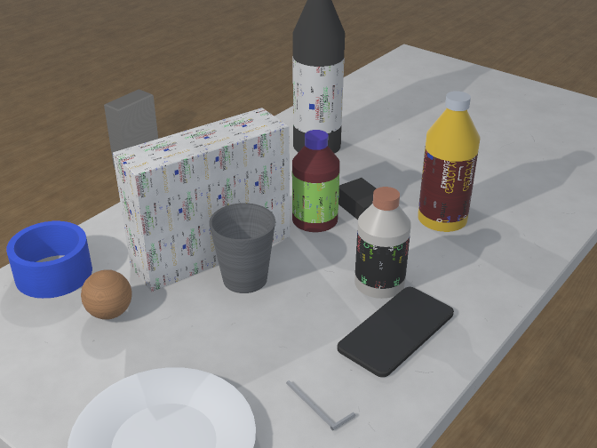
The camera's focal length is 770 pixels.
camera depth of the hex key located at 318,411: 770 millimetres
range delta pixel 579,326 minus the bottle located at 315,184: 1086 millimetres
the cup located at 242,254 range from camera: 882 millimetres
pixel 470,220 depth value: 1053 millimetres
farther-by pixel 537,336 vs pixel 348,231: 1010 millimetres
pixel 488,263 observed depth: 975 millimetres
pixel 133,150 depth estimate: 877 millimetres
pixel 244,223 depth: 940 millimetres
